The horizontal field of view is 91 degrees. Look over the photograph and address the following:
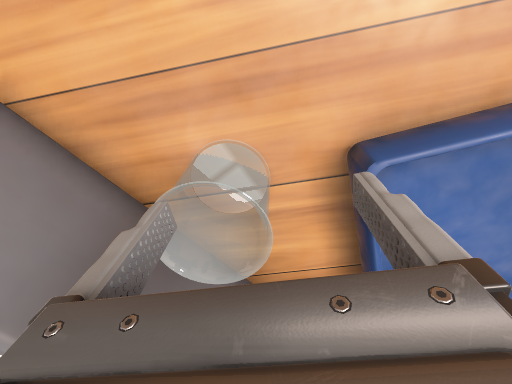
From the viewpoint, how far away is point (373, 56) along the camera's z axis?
0.217m

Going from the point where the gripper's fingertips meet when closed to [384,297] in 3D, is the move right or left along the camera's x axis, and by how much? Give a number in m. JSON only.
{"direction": "right", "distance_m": 0.026}

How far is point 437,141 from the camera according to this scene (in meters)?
0.199

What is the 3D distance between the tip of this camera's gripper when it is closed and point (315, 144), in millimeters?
130

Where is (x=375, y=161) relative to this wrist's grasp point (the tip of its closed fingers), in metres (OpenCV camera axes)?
(0.094, -0.031, 0.049)

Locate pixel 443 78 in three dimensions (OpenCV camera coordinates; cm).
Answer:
(16.7, -10.1, 22.3)

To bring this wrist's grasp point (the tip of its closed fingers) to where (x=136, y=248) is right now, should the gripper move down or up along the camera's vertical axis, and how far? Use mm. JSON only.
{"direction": "down", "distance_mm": 20}

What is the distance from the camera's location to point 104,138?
26.1cm

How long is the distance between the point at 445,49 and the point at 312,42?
4.44 inches

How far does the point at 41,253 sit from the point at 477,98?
0.385m

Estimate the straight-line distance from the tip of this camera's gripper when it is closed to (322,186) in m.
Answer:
0.143

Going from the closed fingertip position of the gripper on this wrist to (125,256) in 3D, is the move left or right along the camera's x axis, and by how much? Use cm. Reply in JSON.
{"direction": "left", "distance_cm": 5.9}

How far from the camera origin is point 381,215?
0.105 meters

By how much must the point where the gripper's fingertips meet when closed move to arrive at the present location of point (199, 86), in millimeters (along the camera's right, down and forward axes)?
(-55, -105, 82)

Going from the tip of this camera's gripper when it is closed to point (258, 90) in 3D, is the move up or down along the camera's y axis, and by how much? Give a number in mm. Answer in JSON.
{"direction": "up", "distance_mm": 101}

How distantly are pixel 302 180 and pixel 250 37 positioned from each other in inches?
5.68

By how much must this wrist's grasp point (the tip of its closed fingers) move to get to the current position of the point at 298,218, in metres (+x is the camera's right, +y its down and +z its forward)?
(0.048, 0.025, 0.143)

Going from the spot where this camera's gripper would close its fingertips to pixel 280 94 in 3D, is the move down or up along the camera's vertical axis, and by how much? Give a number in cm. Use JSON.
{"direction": "up", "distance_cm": 9.7}

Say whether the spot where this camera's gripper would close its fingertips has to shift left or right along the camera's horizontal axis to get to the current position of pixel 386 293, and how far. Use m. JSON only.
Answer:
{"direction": "right", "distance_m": 0.027}

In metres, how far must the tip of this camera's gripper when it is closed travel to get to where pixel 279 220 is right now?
0.150
